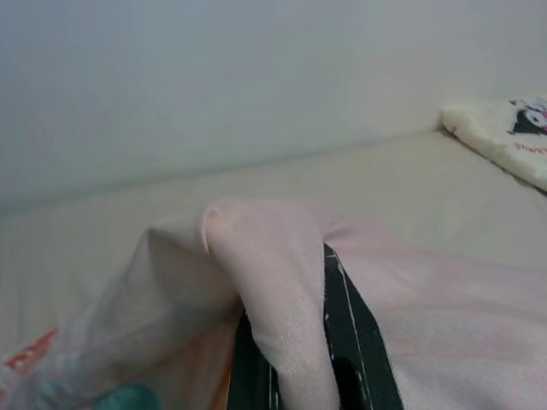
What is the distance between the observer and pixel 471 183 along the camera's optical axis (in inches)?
33.29

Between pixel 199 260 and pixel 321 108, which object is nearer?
pixel 199 260

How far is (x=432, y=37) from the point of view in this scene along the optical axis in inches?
33.79

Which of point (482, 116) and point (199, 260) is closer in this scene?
point (199, 260)

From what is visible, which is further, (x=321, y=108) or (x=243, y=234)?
(x=321, y=108)

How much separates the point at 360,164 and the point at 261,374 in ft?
2.848

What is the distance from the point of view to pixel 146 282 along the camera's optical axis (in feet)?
0.318

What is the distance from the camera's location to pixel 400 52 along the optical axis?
851 millimetres

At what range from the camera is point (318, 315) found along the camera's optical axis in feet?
0.222

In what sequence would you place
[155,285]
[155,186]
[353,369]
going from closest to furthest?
[353,369] < [155,285] < [155,186]

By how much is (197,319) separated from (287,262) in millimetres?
37

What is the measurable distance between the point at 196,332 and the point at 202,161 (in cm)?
77.6

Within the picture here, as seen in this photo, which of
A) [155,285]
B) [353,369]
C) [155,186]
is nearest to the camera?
[353,369]

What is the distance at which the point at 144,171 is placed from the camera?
826 millimetres

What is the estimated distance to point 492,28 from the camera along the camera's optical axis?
906 millimetres

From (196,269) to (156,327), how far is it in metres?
0.038

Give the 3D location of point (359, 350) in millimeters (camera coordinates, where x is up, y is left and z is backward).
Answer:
(-27, -16, -64)

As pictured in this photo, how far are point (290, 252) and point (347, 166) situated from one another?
833mm

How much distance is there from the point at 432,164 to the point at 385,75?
0.260 metres

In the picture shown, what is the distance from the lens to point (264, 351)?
0.065 meters

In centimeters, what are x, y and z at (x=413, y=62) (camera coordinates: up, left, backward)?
(36.4, -35.8, -88.1)

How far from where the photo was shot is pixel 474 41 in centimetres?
91.1

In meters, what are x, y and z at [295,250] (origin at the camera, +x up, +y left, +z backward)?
(-0.010, -0.005, -0.077)
